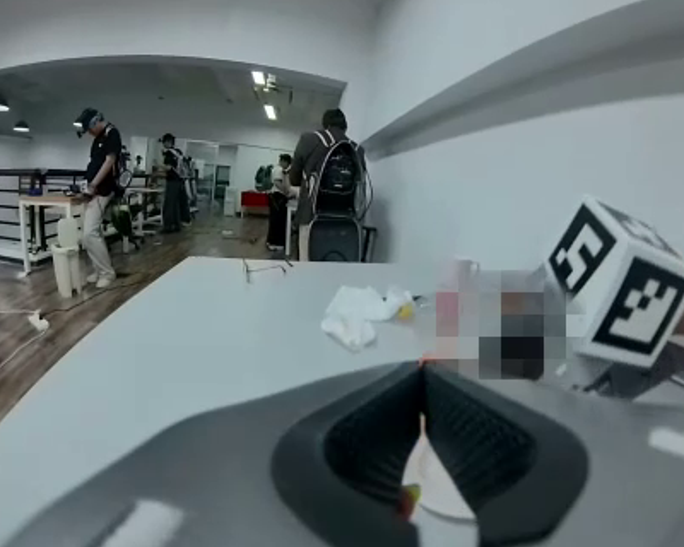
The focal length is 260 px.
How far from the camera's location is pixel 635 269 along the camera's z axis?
2.70 inches

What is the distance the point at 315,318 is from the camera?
47.8cm

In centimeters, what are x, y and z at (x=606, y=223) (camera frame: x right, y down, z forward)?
(12.9, -2.1, 8.3)

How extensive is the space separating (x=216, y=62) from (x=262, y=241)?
2.743m

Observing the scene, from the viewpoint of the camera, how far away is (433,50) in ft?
2.810

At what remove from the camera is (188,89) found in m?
3.726

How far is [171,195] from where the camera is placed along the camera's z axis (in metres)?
4.034

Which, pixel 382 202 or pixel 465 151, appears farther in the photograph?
pixel 382 202

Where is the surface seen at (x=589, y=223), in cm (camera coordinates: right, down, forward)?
(13.3, -2.4, 9.8)

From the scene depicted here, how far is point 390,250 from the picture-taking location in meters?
1.726

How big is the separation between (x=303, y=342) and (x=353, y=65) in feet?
8.450

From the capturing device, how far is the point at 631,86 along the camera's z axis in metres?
0.245

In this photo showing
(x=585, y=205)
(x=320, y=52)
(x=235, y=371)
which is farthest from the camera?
(x=320, y=52)

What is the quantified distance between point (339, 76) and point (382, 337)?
8.130ft

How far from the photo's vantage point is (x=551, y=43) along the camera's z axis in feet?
1.127

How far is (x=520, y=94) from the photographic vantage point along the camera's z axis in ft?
1.916

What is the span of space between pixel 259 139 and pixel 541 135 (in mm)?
4723

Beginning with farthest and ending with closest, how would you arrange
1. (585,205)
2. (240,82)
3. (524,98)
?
1. (240,82)
2. (524,98)
3. (585,205)

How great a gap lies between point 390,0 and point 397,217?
194.6 cm

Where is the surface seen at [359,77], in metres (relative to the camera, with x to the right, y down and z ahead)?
(0.079, -1.830, 2.030)

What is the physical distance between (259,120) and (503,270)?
4.809 m

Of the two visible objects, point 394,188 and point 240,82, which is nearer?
point 394,188

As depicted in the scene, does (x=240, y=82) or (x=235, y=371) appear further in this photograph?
(x=240, y=82)
